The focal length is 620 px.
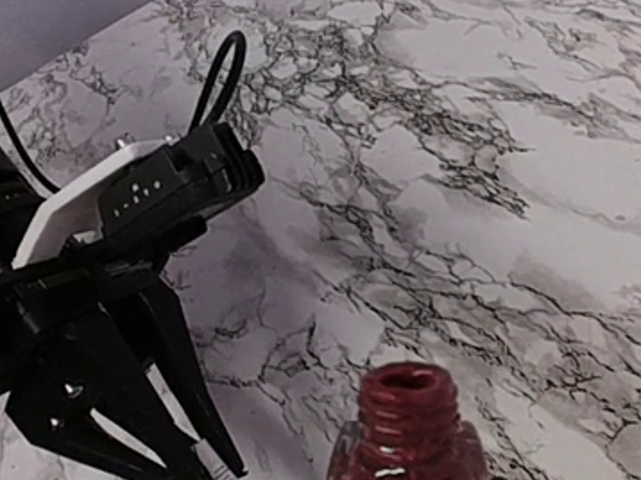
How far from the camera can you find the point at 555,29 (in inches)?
17.84

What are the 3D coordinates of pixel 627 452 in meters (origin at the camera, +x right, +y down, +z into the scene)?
(0.134, 0.098, 0.242)

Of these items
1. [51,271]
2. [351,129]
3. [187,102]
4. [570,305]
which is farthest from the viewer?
[187,102]

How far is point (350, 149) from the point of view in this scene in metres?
0.420

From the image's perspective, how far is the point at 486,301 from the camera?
12.40 inches

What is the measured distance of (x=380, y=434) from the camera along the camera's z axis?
0.071m

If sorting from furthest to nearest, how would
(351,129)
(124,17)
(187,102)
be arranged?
1. (124,17)
2. (187,102)
3. (351,129)

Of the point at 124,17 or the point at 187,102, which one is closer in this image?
the point at 187,102

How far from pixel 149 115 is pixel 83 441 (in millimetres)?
358

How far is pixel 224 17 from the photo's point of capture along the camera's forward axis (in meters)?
0.606

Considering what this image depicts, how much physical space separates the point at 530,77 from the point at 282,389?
281 mm

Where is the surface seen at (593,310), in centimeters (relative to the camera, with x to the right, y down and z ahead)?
(13.8, 3.8, 29.2)

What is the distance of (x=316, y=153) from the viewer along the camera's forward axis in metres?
0.427

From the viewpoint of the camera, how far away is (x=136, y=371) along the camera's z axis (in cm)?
21.0

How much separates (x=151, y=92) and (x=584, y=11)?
391mm

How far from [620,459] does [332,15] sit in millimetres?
453

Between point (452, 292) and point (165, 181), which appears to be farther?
point (452, 292)

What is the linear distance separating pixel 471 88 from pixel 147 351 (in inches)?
12.02

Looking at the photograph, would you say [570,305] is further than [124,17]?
No

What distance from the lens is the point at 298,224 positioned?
1.268 feet

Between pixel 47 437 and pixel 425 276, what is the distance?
0.690ft

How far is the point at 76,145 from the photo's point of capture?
20.57 inches

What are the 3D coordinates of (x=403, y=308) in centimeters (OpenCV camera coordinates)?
(4.4, 3.7, 32.6)
